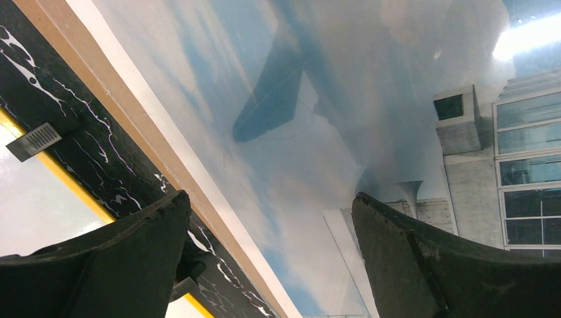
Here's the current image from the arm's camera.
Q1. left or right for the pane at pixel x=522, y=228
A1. Right

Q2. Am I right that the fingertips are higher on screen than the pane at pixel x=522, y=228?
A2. Yes

